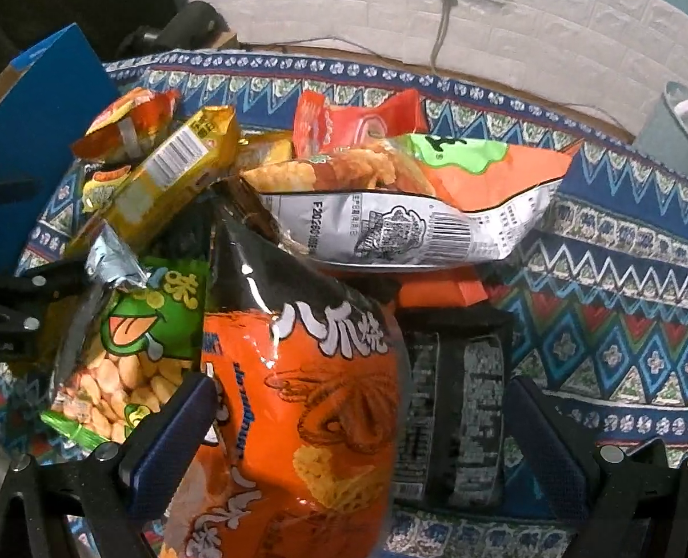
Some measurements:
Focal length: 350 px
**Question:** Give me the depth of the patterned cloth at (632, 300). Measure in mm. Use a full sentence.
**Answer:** From the viewpoint of this photo, the patterned cloth at (632, 300) is 174 mm away.

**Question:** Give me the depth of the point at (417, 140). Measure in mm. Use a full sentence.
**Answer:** From the viewpoint of this photo, the point at (417, 140) is 153 mm away.

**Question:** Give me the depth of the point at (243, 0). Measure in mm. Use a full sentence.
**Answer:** From the viewpoint of this photo, the point at (243, 0) is 687 mm away.

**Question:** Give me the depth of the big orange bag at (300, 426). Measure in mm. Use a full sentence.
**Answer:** From the viewpoint of this photo, the big orange bag at (300, 426) is 86 mm away.

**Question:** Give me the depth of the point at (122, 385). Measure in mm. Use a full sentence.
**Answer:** From the viewpoint of this photo, the point at (122, 385) is 125 mm away.

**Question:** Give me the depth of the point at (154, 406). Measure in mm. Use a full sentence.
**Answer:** From the viewpoint of this photo, the point at (154, 406) is 129 mm away.

